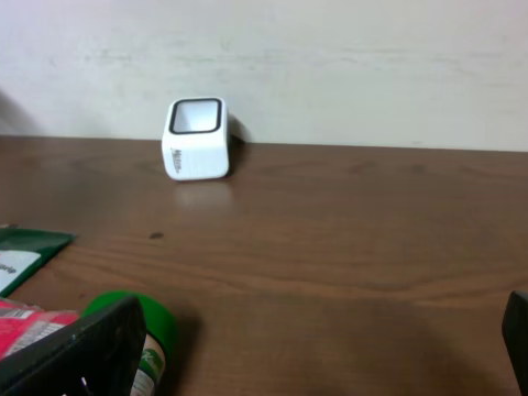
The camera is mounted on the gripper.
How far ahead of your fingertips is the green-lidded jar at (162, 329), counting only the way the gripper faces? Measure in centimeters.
10.6
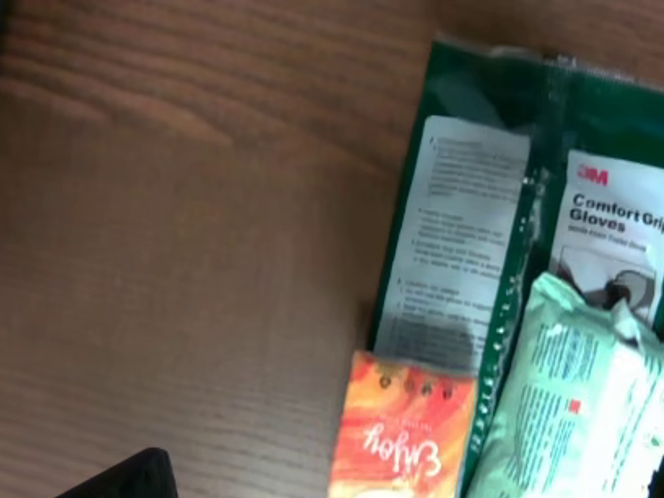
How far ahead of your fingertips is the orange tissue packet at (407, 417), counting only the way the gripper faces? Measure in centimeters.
9.0
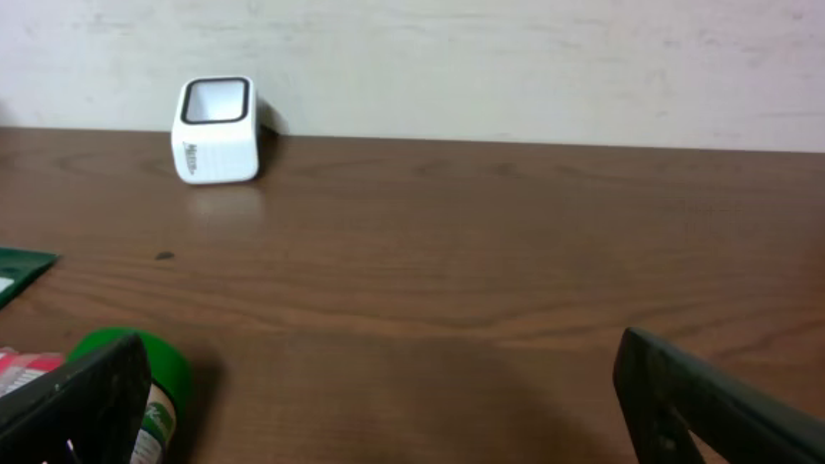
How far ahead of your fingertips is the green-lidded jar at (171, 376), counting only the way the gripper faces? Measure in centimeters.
10.7
